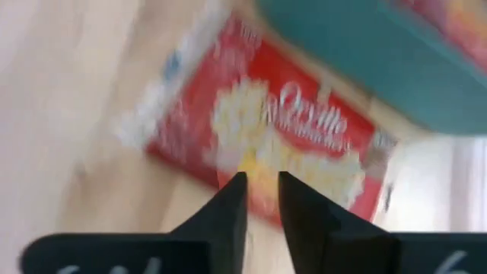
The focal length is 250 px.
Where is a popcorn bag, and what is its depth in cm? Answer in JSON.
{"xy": [242, 116], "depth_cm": 15.3}
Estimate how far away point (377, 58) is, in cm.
16.0
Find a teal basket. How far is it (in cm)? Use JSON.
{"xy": [369, 37], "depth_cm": 14.6}
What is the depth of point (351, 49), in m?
0.162
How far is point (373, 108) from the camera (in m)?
0.204
